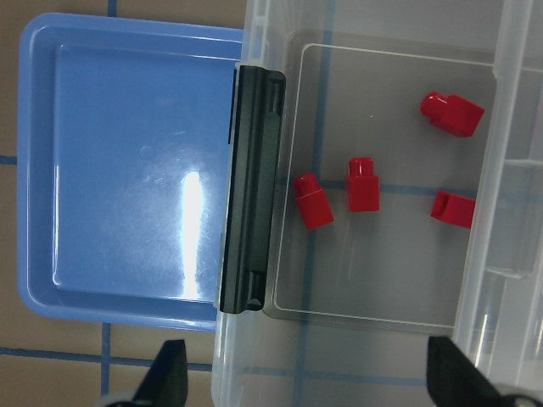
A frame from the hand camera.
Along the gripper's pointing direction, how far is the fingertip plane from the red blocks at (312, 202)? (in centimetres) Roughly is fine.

Something like 26 cm.

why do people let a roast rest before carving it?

resting helps the meat hold on to its juices when you cut it.

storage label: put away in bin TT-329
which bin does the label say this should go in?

it should go in bin TT-329.

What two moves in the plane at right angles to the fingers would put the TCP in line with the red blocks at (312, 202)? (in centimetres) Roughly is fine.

You'd go 3 cm right and 3 cm up.

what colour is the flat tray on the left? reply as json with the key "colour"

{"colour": "blue"}

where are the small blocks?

in the clear plastic container

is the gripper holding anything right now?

no, the gripper isn't holding anything.

